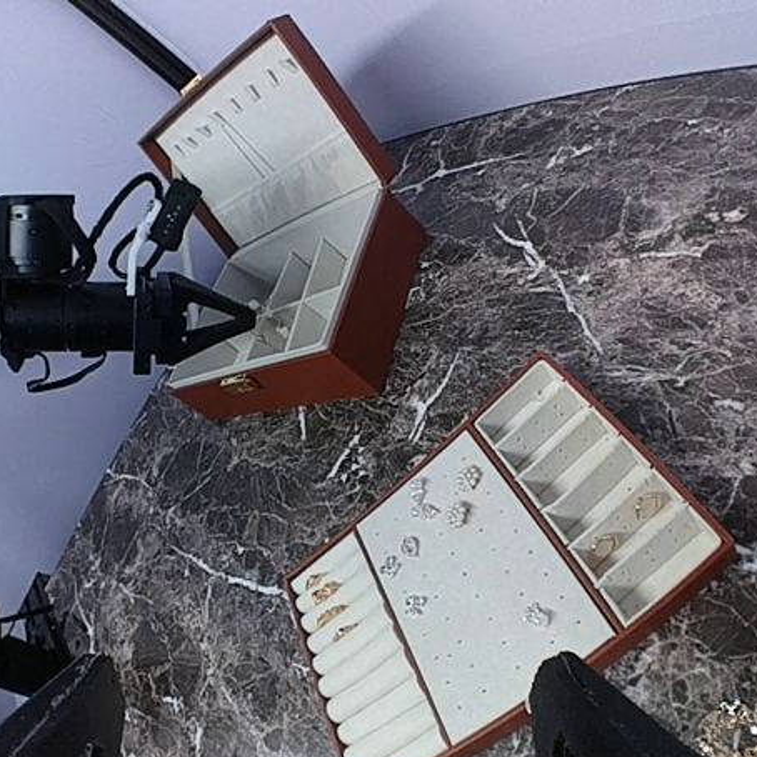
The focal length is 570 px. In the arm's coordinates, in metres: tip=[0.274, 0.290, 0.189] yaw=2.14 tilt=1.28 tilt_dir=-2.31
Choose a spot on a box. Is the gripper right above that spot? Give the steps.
Box: pixel (542, 537)
Going straight down, the gripper lands at: (601, 739)
Error right in the picture ≈ -0.002 m
Error up in the picture ≈ 0.095 m
Picture right, in the arm's axes = (cos(yaw), sin(yaw)) = (cos(2.14), sin(2.14)) = (-0.539, 0.842)
Picture up, in the arm's axes = (-sin(yaw), cos(yaw)) = (-0.842, -0.539)
Move = error right × picture right + error up × picture up = -0.002 × (-0.539, 0.842) + 0.095 × (-0.842, -0.539) = (-0.079, -0.053) m
New position = tip + move = (0.274, 0.290) + (-0.079, -0.053) = (0.195, 0.237) m
Length of the move = √((-0.079)² + (-0.053)²) = 0.095 m
Lined up (within 0.02 m)? 0.095 ≥ 0.02, so no
